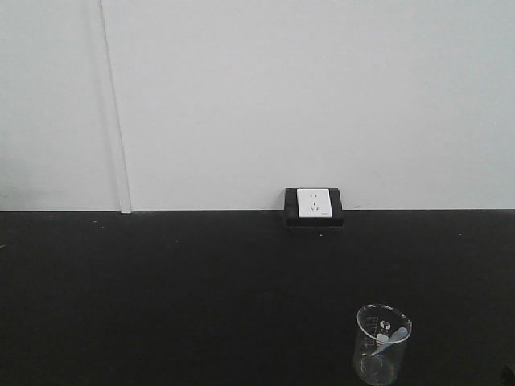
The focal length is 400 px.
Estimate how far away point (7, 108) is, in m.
0.972
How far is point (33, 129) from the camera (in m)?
0.998
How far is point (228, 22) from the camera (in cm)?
90.4
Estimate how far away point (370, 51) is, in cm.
93.9
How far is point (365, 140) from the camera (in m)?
1.024
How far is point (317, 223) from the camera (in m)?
1.011
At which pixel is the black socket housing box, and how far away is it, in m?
(303, 207), 1.027 m
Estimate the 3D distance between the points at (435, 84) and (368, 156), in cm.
23.8
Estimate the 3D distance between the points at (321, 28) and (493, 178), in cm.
62.4
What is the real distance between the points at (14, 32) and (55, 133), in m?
0.250
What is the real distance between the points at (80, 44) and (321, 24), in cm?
56.5
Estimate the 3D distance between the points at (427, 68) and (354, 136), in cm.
23.6
